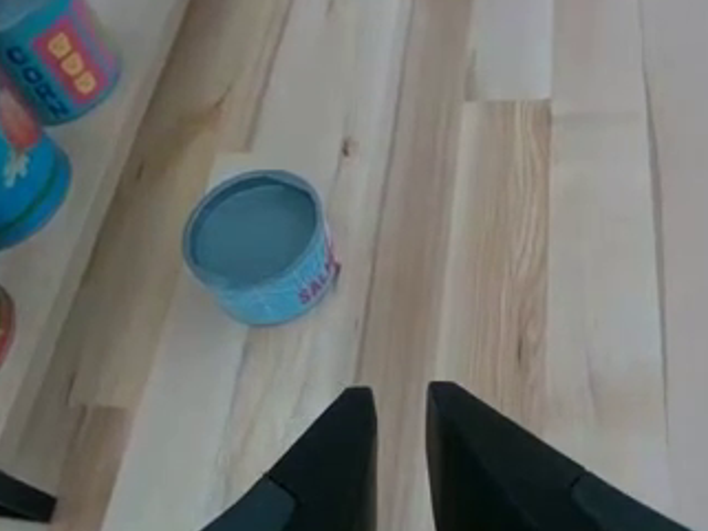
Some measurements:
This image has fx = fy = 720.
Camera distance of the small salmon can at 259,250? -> 324 millimeters
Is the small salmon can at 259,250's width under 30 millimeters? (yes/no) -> no
